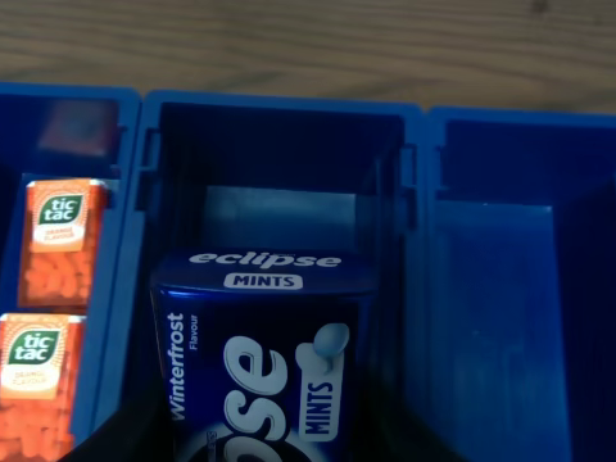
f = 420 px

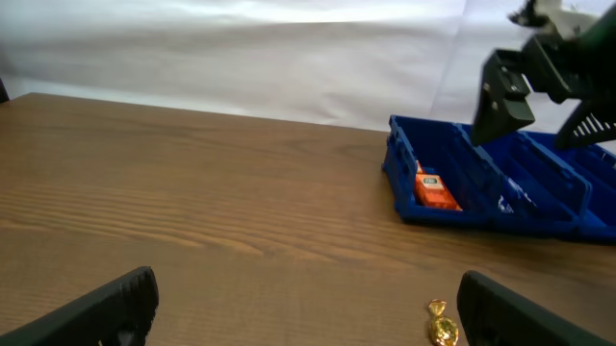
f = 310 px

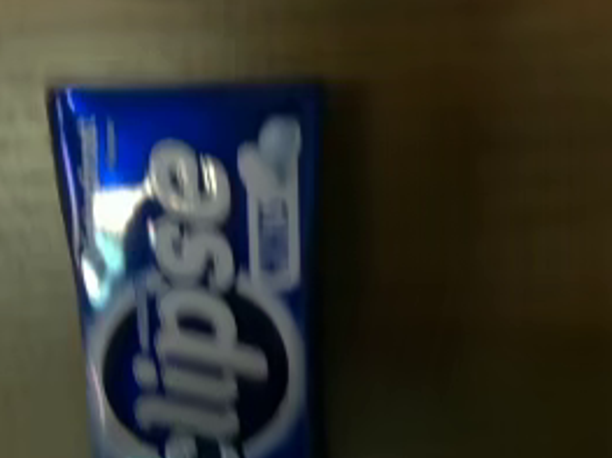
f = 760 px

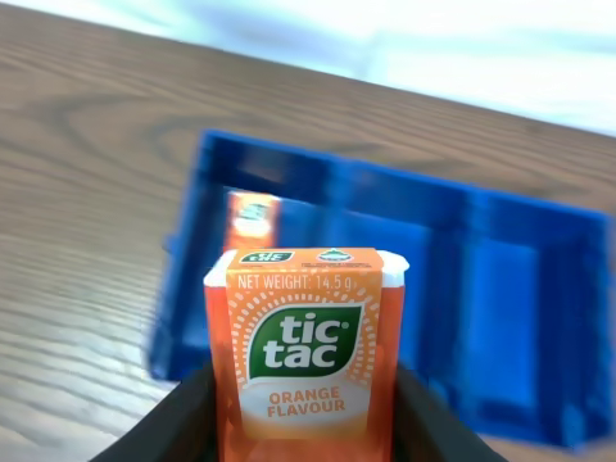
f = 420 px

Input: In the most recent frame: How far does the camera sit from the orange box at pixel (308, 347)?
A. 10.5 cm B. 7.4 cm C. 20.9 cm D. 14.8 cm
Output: B.
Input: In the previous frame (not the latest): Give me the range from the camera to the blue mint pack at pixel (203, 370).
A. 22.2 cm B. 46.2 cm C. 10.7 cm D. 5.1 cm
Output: C.
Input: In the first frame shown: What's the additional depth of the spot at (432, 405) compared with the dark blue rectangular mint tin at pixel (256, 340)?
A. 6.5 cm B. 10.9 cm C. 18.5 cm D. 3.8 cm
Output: A.
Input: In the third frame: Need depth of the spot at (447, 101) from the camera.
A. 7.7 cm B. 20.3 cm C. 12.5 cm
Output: C.
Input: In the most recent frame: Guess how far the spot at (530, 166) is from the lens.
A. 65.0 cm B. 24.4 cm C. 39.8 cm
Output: C.
